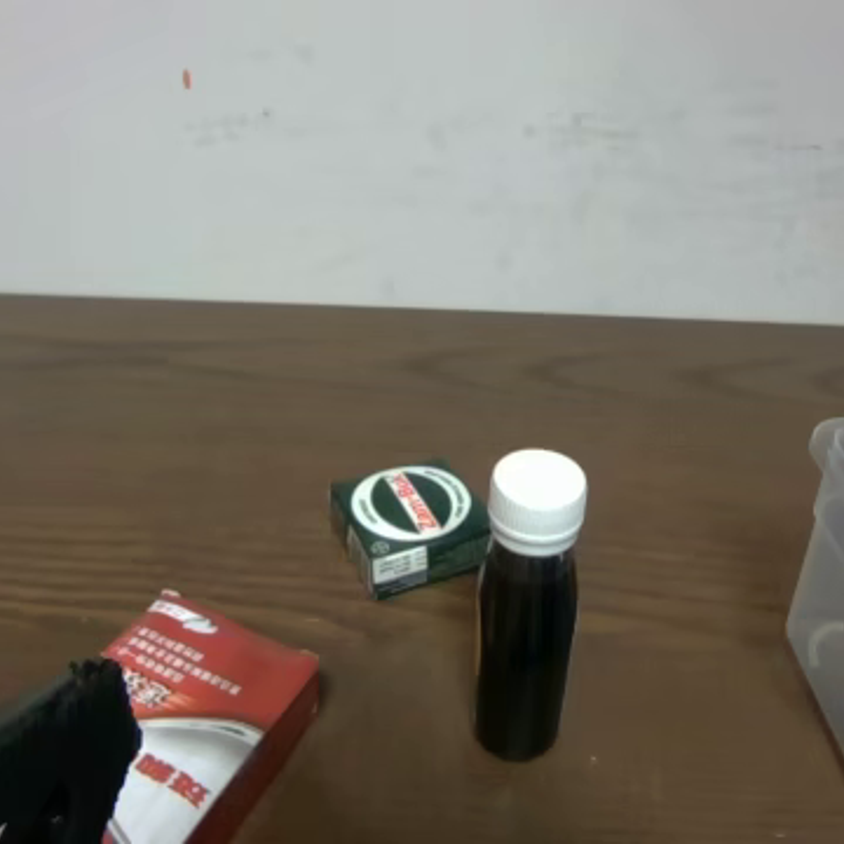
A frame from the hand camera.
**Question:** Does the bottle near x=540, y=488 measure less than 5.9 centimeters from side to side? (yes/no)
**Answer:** Yes.

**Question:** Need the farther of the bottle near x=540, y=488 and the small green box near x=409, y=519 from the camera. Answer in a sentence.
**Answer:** Of the bottle near x=540, y=488 and the small green box near x=409, y=519, the camera is farther from the small green box.

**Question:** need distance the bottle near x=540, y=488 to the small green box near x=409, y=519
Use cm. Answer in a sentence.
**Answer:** Between the bottle near x=540, y=488 and the small green box near x=409, y=519, the distance is 13.1 centimeters.

